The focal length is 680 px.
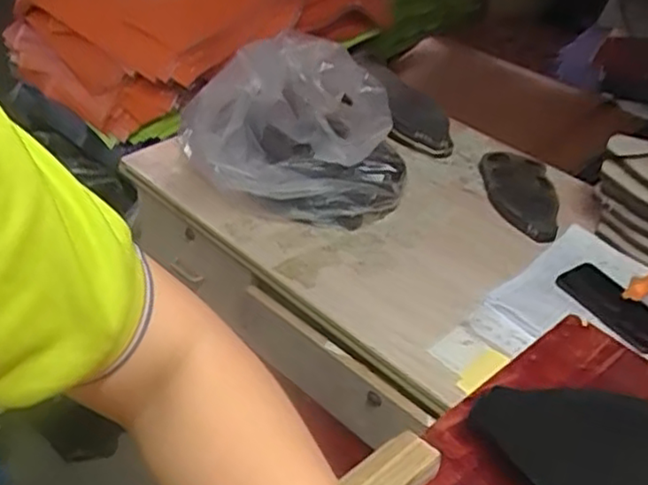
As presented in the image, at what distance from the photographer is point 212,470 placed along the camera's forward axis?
12.63 inches

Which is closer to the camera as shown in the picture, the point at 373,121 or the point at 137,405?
the point at 137,405

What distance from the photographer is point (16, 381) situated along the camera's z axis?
0.288 meters

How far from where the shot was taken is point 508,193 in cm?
112.5

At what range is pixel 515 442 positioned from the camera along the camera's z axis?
0.482 meters

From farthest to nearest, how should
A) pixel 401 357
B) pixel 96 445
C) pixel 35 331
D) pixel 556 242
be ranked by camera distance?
pixel 96 445 → pixel 556 242 → pixel 401 357 → pixel 35 331

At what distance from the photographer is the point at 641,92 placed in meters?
1.687

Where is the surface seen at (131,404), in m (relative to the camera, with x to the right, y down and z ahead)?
(-0.096, 0.081, 0.340)

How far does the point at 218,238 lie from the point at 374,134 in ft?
1.003

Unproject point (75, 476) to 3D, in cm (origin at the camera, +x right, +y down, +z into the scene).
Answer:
(-56.0, 52.8, 154.4)

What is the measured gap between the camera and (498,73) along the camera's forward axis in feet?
5.962

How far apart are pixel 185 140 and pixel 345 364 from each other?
1.216 ft

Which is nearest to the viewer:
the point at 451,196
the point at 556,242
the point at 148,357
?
the point at 148,357

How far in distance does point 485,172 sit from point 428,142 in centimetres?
11.2

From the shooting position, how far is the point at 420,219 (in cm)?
107.1

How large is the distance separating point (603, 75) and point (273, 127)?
4.001 feet

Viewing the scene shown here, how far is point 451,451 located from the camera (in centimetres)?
50.4

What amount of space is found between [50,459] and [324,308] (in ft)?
3.240

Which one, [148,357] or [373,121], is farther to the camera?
[373,121]

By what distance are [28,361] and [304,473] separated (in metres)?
0.134

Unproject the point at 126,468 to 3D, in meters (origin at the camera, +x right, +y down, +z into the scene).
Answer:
(-0.453, 0.518, 1.567)

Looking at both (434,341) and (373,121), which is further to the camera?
(373,121)

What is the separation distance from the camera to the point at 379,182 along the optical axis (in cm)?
103.4
